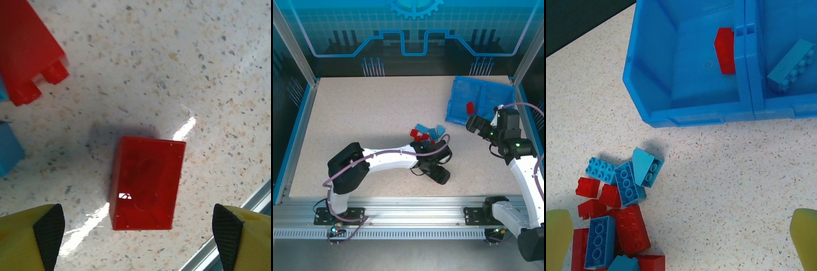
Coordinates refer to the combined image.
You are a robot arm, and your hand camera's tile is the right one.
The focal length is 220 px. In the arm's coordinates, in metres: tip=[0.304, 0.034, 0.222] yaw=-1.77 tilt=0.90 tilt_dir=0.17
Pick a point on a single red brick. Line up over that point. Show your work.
Single red brick: pixel (724, 51)
Going straight down, the gripper lands at: (751, 219)
Gap right in the picture ≈ -0.005 m
Gap up in the picture ≈ 0.235 m
Picture right, in the arm's axes = (cos(yaw), sin(yaw)) = (cos(-1.77), sin(-1.77)) = (-0.198, -0.980)
Picture up, in the arm's axes = (-sin(yaw), cos(yaw)) = (0.980, -0.198)
Move = gap right * picture right + gap up * picture up = -0.005 * (-0.198, -0.980) + 0.235 * (0.980, -0.198) = (0.231, -0.042) m
New position = tip + move = (0.304, 0.034) + (0.231, -0.042) = (0.535, -0.008) m
Length of the move = sqrt(0.231^2 + (-0.042)^2) = 0.235 m
Already lined up (within 0.02 m)? 0.235 >= 0.02, so no
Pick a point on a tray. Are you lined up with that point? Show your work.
Tray: pixel (687, 116)
Going straight down, the gripper lands at: (751, 219)
Gap right in the picture ≈ -0.058 m
Gap up in the picture ≈ 0.129 m
Picture right, in the arm's axes = (cos(yaw), sin(yaw)) = (cos(-1.77), sin(-1.77)) = (-0.198, -0.980)
Picture up, in the arm's axes = (-sin(yaw), cos(yaw)) = (0.980, -0.198)
Move = gap right * picture right + gap up * picture up = -0.058 * (-0.198, -0.980) + 0.129 * (0.980, -0.198) = (0.138, 0.031) m
New position = tip + move = (0.304, 0.034) + (0.138, 0.031) = (0.442, 0.065) m
Length of the move = sqrt(0.138^2 + 0.031^2) = 0.141 m
Lined up (within 0.02 m)? 0.141 >= 0.02, so no
